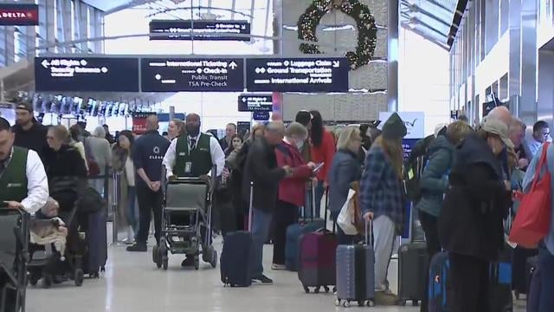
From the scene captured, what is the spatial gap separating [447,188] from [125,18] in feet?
142

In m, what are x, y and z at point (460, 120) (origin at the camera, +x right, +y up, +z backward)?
(1.35, 0.26, -7.67)

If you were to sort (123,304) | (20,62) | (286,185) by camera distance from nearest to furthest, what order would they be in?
(123,304) < (286,185) < (20,62)

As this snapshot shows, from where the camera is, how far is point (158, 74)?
744 inches

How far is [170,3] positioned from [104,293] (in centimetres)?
3857

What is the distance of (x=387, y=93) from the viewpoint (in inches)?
898

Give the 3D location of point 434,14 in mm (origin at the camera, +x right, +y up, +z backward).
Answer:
(7744, 6938, -51094)

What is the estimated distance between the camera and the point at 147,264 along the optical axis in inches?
480

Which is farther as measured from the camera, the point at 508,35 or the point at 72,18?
the point at 72,18

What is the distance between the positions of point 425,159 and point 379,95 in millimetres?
14577

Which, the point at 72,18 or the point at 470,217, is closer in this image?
the point at 470,217

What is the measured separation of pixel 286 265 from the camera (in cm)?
1158

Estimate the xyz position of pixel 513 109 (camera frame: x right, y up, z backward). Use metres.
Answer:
(4.60, 0.90, -20.25)

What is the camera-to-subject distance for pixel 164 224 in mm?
11688

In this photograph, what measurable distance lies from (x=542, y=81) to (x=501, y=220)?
1409 centimetres

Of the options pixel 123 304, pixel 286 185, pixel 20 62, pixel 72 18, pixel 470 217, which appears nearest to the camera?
pixel 470 217

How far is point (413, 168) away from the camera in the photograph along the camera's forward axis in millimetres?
8141

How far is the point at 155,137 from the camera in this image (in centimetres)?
1341

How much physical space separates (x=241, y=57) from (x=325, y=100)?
4.46 metres

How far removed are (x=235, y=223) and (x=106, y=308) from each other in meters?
4.51

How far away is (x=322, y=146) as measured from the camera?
11602 millimetres

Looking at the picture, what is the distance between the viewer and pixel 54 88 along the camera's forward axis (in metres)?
18.6

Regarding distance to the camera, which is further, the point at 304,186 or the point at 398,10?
the point at 398,10
